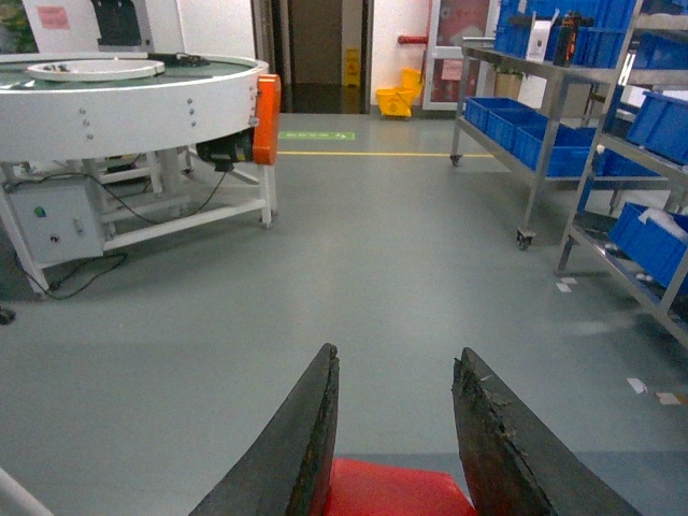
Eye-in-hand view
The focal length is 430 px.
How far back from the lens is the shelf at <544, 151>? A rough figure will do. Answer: ~81 in
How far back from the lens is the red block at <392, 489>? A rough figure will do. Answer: ~3 in
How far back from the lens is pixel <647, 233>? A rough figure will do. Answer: ~66 in
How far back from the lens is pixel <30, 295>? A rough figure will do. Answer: ~75 in
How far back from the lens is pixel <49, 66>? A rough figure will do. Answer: ~88 in
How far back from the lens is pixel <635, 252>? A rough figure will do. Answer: ~68 in
